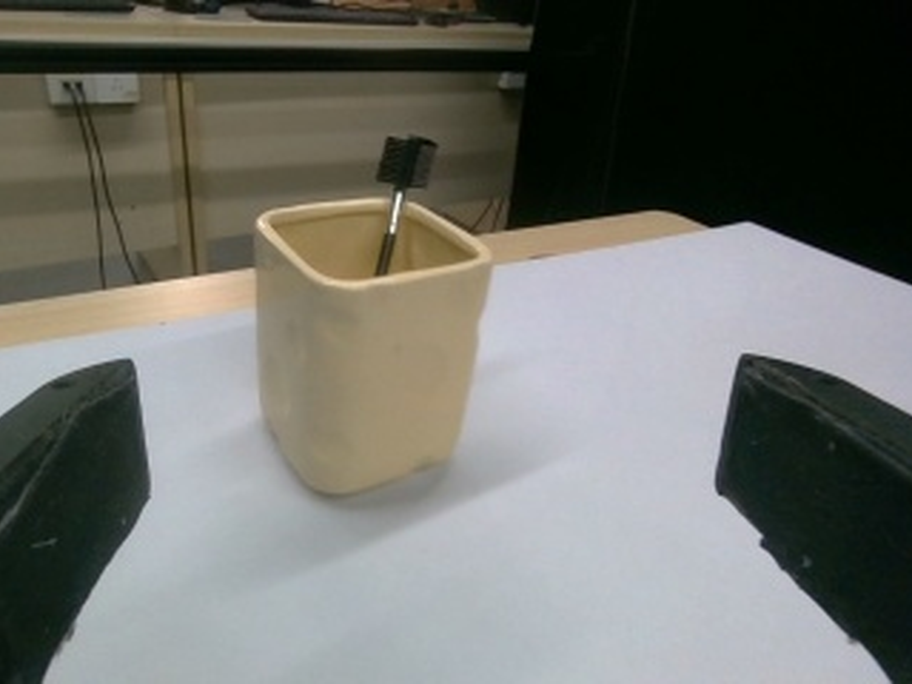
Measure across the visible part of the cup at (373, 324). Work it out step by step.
Physical size ≈ 13.0 cm
Opposite edges: (370, 200), (378, 482)
Size in pixels = sqrt((378 - 370)^2 + (482 - 200)^2) = 282 px
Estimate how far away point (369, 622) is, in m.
0.227
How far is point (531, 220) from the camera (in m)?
1.508
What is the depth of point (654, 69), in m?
1.304
